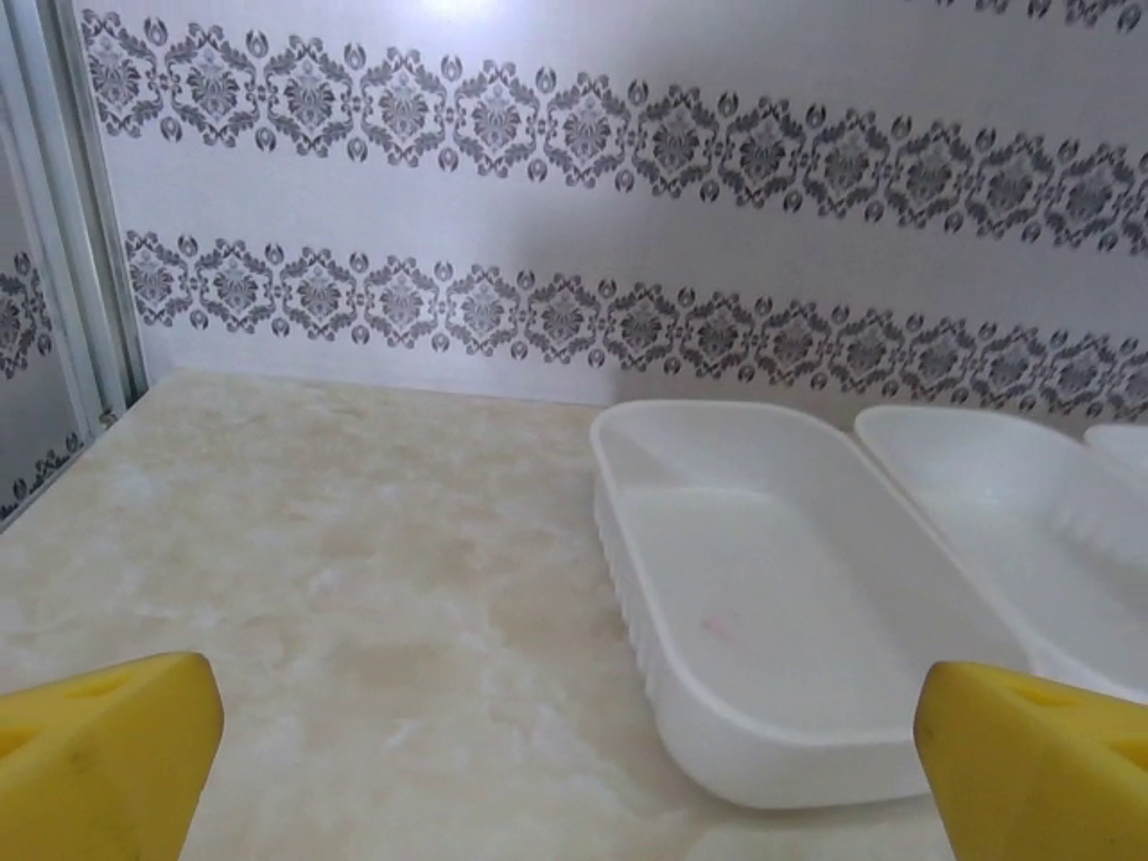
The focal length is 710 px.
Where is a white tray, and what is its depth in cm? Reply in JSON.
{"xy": [791, 596], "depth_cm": 39.6}
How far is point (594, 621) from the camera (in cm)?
36.7
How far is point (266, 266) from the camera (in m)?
0.503
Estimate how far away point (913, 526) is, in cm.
36.4
